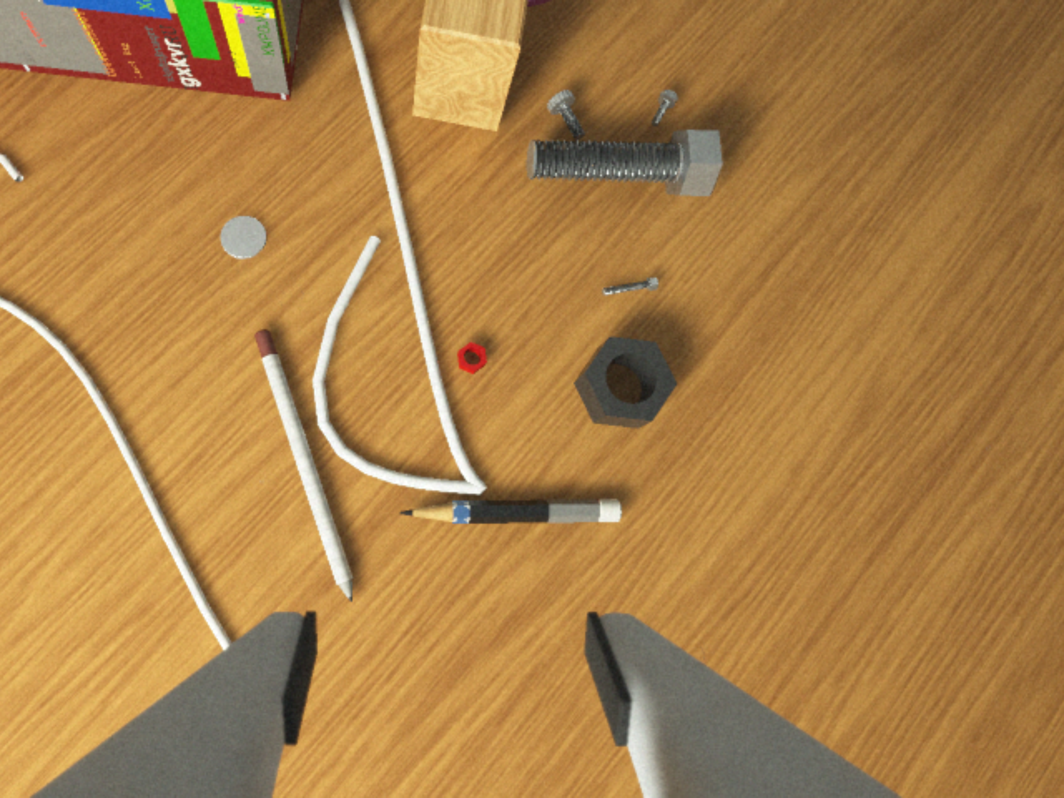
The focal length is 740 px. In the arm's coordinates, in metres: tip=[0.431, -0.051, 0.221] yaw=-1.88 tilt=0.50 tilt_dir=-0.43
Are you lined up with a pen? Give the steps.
Pen: pixel (305, 461)
Spot straight below the gripper: (403, 586)
Gap right in the picture ≈ -0.045 m
Gap up in the picture ≈ 0.057 m
Picture right, in the arm's axes = (cos(yaw), sin(yaw)) = (cos(-1.88), sin(-1.88)) = (-0.304, -0.953)
Picture up, in the arm's axes = (-sin(yaw), cos(yaw)) = (0.953, -0.304)
Move = gap right × picture right + gap up × picture up = -0.045 × (-0.304, -0.953) + 0.057 × (0.953, -0.304) = (0.068, 0.026) m
Target = tip + move = (0.431, -0.051) + (0.068, 0.026) = (0.499, -0.025) m
Length of the move = √(0.068² + 0.026²) = 0.073 m
Lined up (within 0.02 m)? 0.073 ≥ 0.02, so no
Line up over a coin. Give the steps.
Coin: pixel (243, 236)
Spot straight below the gripper: (403, 586)
Gap right in the picture ≈ -0.080 m
Gap up in the picture ≈ 0.170 m
Picture right, in the arm's axes = (cos(yaw), sin(yaw)) = (cos(-1.88), sin(-1.88)) = (-0.304, -0.953)
Picture up, in the arm's axes = (-sin(yaw), cos(yaw)) = (0.953, -0.304)
Move = gap right × picture right + gap up × picture up = -0.080 × (-0.304, -0.953) + 0.170 × (0.953, -0.304) = (0.186, 0.025) m
Target = tip + move = (0.431, -0.051) + (0.186, 0.025) = (0.617, -0.026) m
Length of the move = √(0.186² + 0.025²) = 0.188 m
Lined up before the move (within 0.02 m)? 0.188 ≥ 0.02, so no
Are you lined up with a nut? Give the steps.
Nut: pixel (471, 349)
Spot straight below the gripper: (403, 586)
Gap right in the picture ≈ 0.033 m
Gap up in the picture ≈ 0.112 m
Picture right, in the arm's axes = (cos(yaw), sin(yaw)) = (cos(-1.88), sin(-1.88)) = (-0.304, -0.953)
Picture up, in the arm's axes = (-sin(yaw), cos(yaw)) = (0.953, -0.304)
Move = gap right × picture right + gap up × picture up = 0.033 × (-0.304, -0.953) + 0.112 × (0.953, -0.304) = (0.097, -0.065) m
Target = tip + move = (0.431, -0.051) + (0.097, -0.065) = (0.528, -0.116) m
Length of the move = √(0.097² + (-0.065)²) = 0.117 m
Lined up (within 0.02 m)? 0.117 ≥ 0.02, so no
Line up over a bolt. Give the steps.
Bolt: pixel (632, 286)
Spot straight below the gripper: (403, 586)
Gap right in the picture ≈ 0.115 m
Gap up in the picture ≈ 0.147 m
Picture right, in the arm's axes = (cos(yaw), sin(yaw)) = (cos(-1.88), sin(-1.88)) = (-0.304, -0.953)
Picture up, in the arm's axes = (-sin(yaw), cos(yaw)) = (0.953, -0.304)
Move = gap right × picture right + gap up × picture up = 0.115 × (-0.304, -0.953) + 0.147 × (0.953, -0.304) = (0.105, -0.154) m
Target = tip + move = (0.431, -0.051) + (0.105, -0.154) = (0.536, -0.205) m
Length of the move = √(0.105² + (-0.154)²) = 0.186 m
Lined up before the move (within 0.02 m)? 0.186 ≥ 0.02, so no
